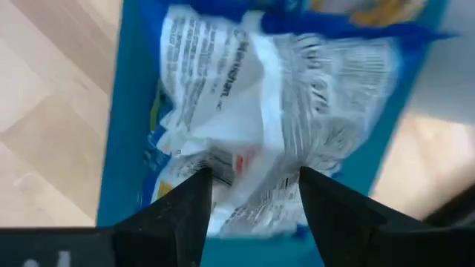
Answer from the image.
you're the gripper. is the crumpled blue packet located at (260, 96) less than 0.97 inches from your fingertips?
No
